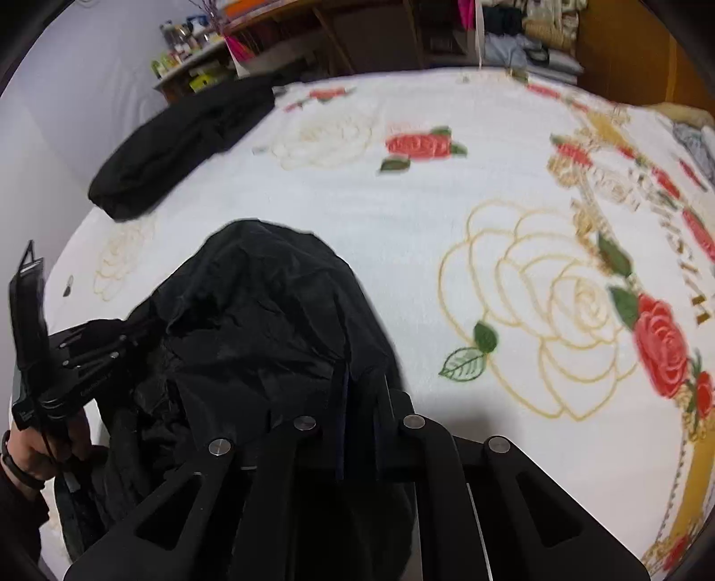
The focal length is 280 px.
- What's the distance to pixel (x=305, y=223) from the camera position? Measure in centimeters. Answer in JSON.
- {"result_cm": 26.5}
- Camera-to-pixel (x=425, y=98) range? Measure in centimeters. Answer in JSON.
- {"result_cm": 38.3}
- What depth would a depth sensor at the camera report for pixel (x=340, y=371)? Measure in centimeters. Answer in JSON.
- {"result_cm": 11.0}
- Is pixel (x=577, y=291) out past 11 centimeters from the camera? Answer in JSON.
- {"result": true}
